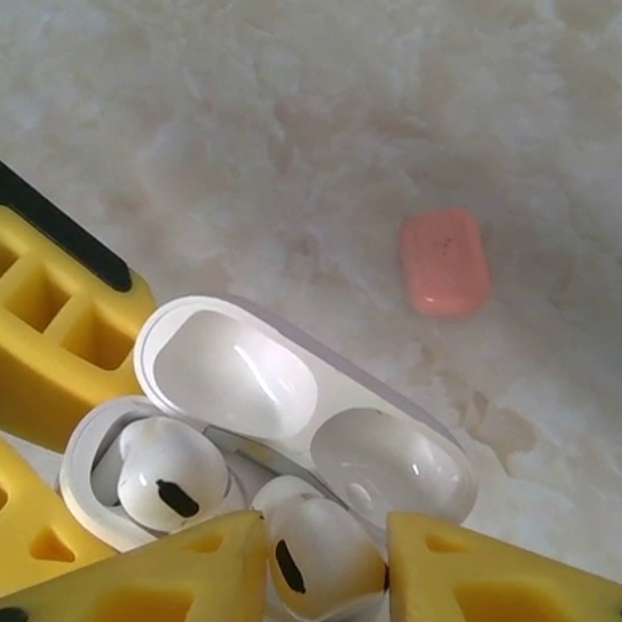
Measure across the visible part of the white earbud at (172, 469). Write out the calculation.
Actual span: about 1.9 cm
Edge pixels: (99, 498), (219, 451)
Apparent span = sqrt((219 - 99)^2 + (498 - 451)^2) = 129 px
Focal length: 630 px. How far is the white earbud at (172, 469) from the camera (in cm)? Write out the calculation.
Distance = focal length * actual span / apparent span = 630 * 1.9 / 129 = 9.3 cm
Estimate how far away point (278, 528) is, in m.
0.090
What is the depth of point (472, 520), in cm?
31.2
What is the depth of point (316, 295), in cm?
36.0
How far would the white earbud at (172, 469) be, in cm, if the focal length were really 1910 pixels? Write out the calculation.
Distance = focal length * actual span / apparent span = 1910 * 1.9 / 129 = 28.1 cm
